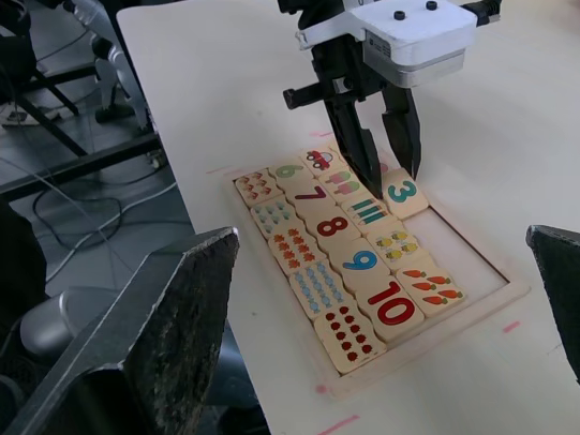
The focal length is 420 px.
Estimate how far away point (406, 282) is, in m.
0.246
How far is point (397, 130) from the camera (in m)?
0.311
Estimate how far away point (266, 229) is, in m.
0.288
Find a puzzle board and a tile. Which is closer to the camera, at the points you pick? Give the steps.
Puzzle board: pixel (377, 270), depth ≈ 25.5 cm
Tile: pixel (344, 329), depth ≈ 22.8 cm
Depths: 22.8 < 25.5
Closer: tile
